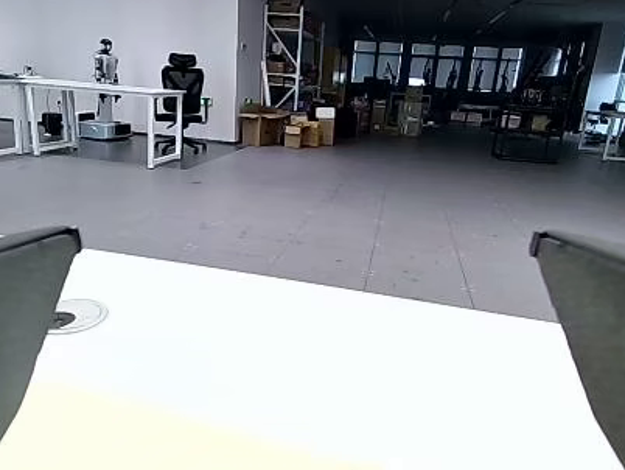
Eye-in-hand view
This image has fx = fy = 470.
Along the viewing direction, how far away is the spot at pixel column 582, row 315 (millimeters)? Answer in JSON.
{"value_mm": 81}

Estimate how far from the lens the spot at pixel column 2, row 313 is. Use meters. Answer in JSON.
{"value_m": 0.073}

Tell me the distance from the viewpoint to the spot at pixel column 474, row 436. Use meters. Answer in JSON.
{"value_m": 0.290}

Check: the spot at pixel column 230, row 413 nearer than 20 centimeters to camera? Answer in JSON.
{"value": false}

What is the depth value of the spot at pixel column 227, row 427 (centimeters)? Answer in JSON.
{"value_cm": 28.5}

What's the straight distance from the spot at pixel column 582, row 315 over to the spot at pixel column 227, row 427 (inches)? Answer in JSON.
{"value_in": 9.7}

